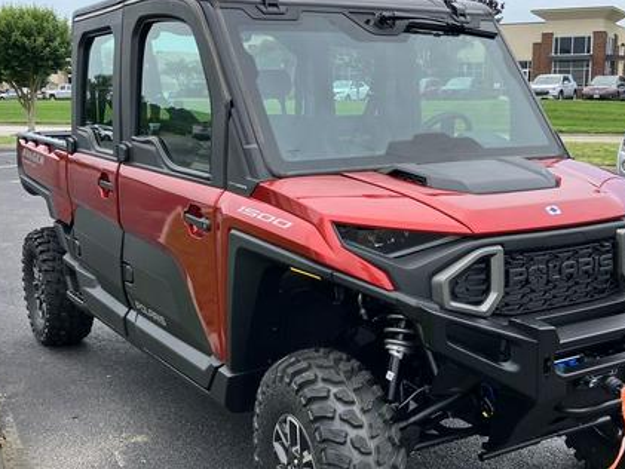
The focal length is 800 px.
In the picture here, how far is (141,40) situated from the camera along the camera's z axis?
3.72m

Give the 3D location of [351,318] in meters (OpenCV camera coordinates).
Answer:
(0.15, 0.32, 3.09)

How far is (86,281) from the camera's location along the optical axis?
4.52 m

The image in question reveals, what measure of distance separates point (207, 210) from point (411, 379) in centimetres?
101

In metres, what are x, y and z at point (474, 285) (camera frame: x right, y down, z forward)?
(0.51, 0.16, 2.50)

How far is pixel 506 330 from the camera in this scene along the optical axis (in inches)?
94.5

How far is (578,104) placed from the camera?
34.5 meters

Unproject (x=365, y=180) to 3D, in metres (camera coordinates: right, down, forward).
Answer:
(0.19, -0.20, 2.90)

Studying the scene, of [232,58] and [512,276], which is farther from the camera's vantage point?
[232,58]

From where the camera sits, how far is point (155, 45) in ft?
11.9

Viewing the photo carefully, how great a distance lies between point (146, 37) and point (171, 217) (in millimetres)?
936

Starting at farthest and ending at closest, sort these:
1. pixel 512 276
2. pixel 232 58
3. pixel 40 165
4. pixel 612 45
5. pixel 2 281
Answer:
pixel 612 45, pixel 2 281, pixel 40 165, pixel 232 58, pixel 512 276

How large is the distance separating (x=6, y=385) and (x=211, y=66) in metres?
2.72

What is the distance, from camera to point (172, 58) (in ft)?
11.4

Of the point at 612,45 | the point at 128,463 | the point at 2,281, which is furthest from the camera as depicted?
the point at 612,45

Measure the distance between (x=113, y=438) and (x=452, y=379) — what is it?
2118 mm

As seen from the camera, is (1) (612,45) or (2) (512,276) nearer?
(2) (512,276)

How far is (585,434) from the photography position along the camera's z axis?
3.47 metres

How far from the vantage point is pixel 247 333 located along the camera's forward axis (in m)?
3.06

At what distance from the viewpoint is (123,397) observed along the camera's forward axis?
4.59 m

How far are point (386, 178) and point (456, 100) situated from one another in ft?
2.57

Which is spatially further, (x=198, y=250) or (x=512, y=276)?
(x=198, y=250)

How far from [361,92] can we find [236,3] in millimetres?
626
